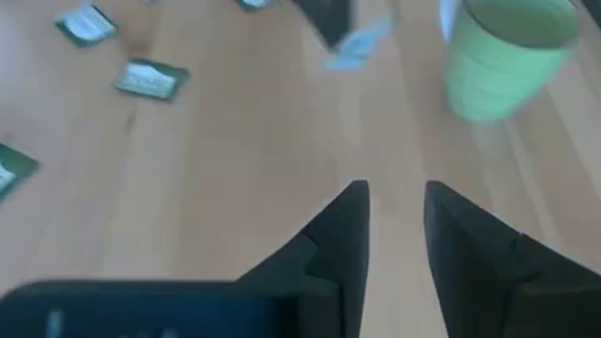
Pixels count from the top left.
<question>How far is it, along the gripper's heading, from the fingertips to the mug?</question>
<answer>18.9 cm.</answer>
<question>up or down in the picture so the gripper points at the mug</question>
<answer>Up.</answer>
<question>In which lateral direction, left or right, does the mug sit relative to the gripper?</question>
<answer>Right.</answer>
